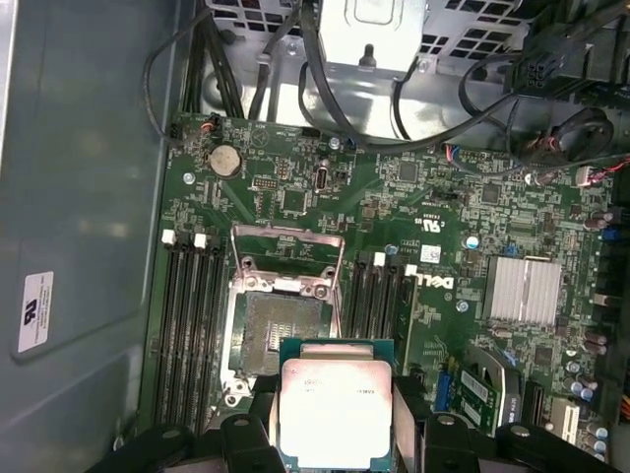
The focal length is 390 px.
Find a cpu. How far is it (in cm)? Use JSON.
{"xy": [335, 408], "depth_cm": 14.5}
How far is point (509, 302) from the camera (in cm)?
25.6
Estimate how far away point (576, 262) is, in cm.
26.8
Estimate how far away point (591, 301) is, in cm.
26.8
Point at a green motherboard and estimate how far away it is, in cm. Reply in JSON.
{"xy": [463, 218], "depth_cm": 26.7}
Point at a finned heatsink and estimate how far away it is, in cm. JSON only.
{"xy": [524, 288], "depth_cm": 25.6}
